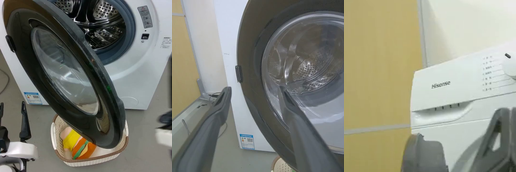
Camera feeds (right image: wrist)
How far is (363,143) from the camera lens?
111.6 centimetres

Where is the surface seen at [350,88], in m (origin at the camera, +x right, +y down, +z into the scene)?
(-0.288, 0.013, 1.117)

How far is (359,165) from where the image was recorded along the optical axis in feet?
3.589

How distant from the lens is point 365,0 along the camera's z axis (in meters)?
1.211

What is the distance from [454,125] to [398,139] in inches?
27.28

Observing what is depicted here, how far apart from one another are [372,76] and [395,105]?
0.490ft

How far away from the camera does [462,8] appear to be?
3.778ft

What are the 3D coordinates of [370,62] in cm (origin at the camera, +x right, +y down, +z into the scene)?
(-23.0, -9.1, 117.6)

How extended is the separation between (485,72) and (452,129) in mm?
140

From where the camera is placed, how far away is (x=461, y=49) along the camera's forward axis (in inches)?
45.18

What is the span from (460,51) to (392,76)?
0.309 metres

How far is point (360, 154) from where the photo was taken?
3.619 feet

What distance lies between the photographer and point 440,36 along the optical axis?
1246 millimetres

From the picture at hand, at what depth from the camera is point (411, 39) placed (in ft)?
4.303

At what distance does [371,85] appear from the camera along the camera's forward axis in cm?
116.6

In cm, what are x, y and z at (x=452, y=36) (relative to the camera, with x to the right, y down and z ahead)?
(9.9, -21.4, 119.0)
